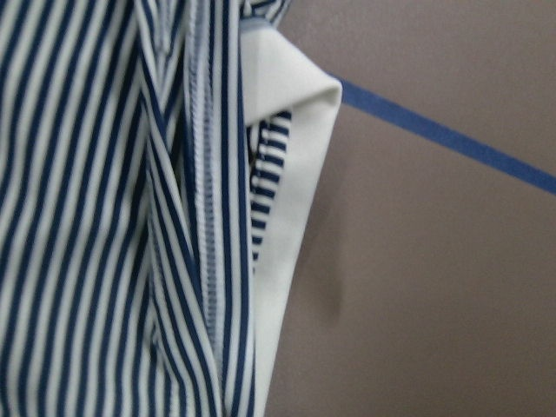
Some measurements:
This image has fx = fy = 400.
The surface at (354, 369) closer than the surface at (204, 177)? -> no
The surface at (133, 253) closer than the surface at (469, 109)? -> yes
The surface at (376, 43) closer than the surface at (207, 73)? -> no
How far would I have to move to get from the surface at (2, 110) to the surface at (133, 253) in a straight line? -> 6.7 centimetres
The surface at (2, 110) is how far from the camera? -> 13.8 centimetres
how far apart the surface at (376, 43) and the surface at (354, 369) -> 16.1 centimetres
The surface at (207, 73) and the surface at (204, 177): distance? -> 3.9 centimetres
